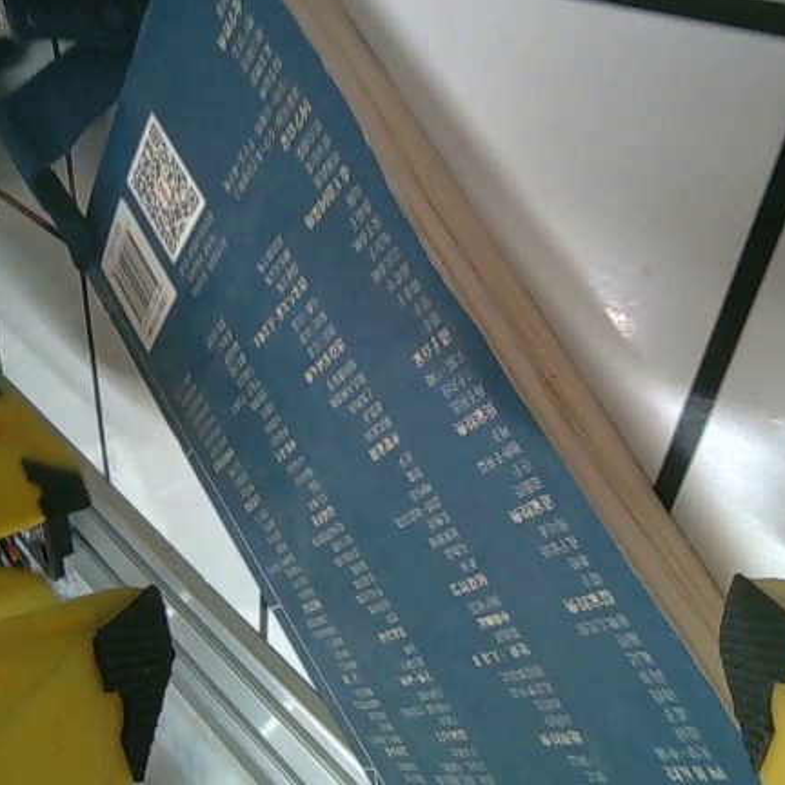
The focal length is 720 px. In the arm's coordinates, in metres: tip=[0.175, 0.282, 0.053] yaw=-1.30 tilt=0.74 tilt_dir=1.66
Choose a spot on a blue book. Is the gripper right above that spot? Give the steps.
Blue book: at (498, 613)
Where the gripper would land: (565, 526)
Error right in the picture ≈ -0.013 m
Error up in the picture ≈ -0.025 m
Picture right, in the arm's axes = (cos(yaw), sin(yaw)) = (cos(-1.30), sin(-1.30)) = (0.267, -0.964)
Picture up, in the arm's axes = (-sin(yaw), cos(yaw)) = (0.964, 0.267)
Move = error right · picture right + error up · picture up = -0.013 · (0.267, -0.964) + (-0.025) · (0.964, 0.267) = (-0.028, 0.006) m
Target = tip + move = (0.175, 0.282) + (-0.028, 0.006) = (0.147, 0.288) m
Length of the move = √((-0.028)² + 0.006²) = 0.029 m
Lined up (within 0.02 m)? 0.029 ≥ 0.02, so no
